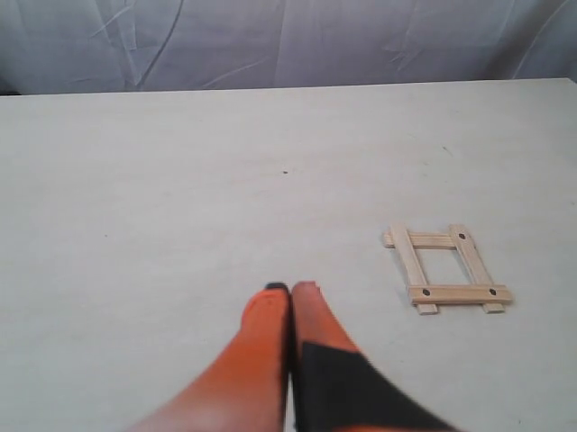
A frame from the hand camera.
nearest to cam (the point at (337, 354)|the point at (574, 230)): the point at (337, 354)
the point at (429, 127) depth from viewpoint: 70.2 cm
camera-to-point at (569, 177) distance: 66.0 cm
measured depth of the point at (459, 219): 55.5 cm
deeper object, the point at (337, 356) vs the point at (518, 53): the point at (518, 53)
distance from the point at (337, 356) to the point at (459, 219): 51.7 cm
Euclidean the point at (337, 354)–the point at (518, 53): 107.5 cm
